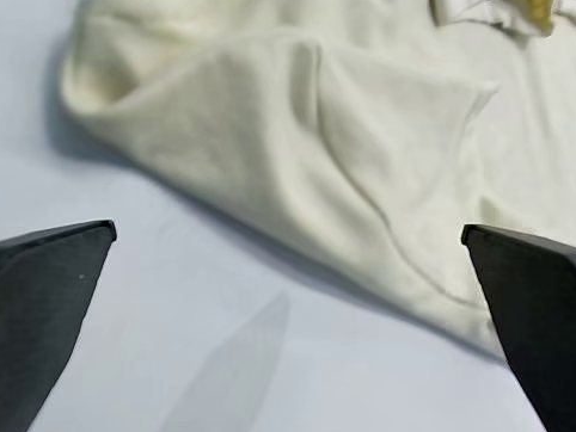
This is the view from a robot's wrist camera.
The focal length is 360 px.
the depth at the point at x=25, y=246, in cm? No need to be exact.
7 cm
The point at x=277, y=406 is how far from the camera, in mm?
146 mm
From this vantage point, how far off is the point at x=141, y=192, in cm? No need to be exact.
12 cm
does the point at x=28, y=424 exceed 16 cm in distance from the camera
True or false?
false
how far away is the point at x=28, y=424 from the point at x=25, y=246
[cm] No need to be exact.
3 cm
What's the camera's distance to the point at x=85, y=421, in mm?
111 mm
